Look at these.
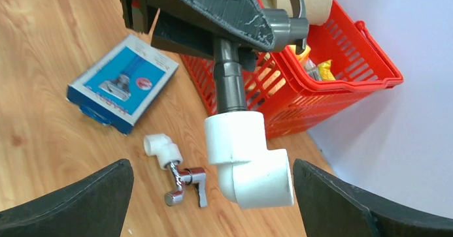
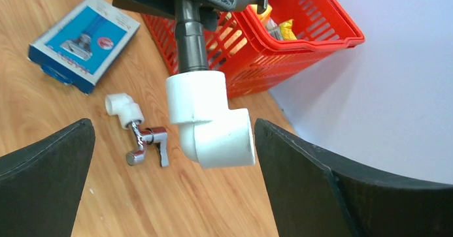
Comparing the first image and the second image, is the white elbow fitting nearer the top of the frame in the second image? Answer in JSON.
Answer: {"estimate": "yes"}
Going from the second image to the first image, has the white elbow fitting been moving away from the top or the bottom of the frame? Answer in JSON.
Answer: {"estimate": "the top"}
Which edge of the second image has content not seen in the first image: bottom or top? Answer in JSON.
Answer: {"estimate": "bottom"}
